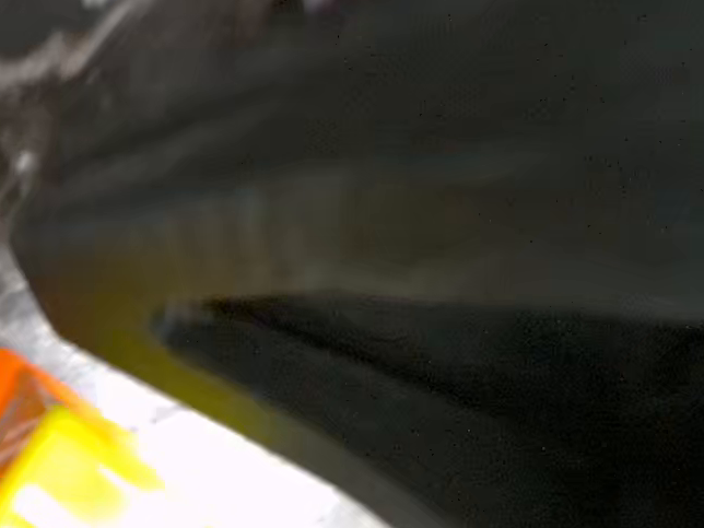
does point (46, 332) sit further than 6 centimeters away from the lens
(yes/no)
yes

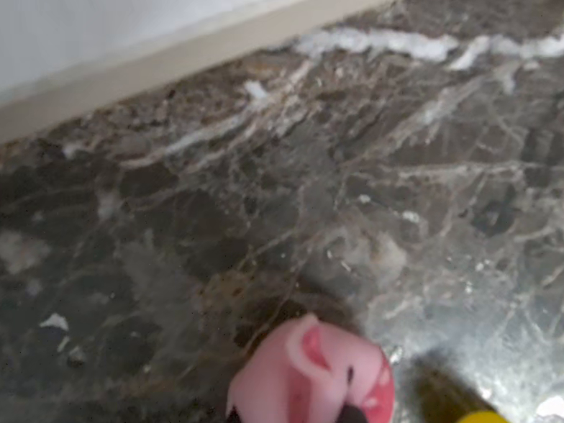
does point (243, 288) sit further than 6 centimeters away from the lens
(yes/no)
yes

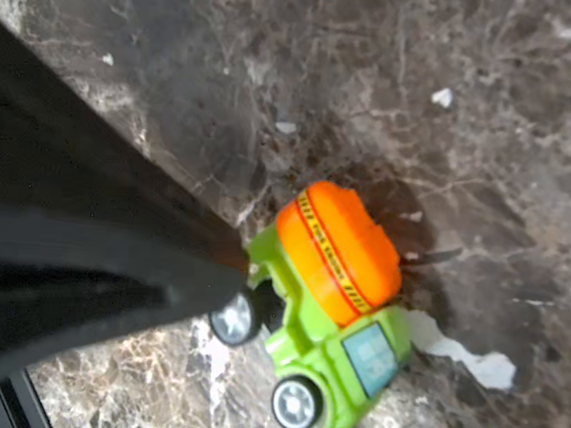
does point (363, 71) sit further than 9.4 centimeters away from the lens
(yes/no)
yes

